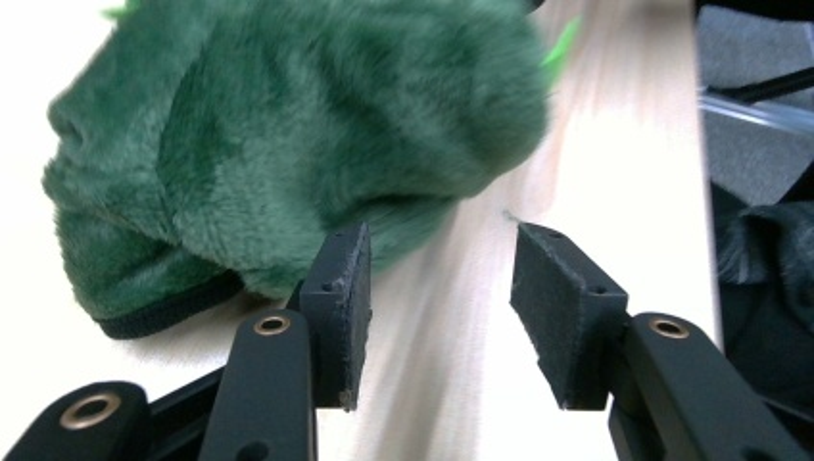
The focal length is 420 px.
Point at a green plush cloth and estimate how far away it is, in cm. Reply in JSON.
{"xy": [267, 120], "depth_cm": 12.5}
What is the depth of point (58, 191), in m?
0.103
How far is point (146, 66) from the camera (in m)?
0.119
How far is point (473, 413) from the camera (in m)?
0.136
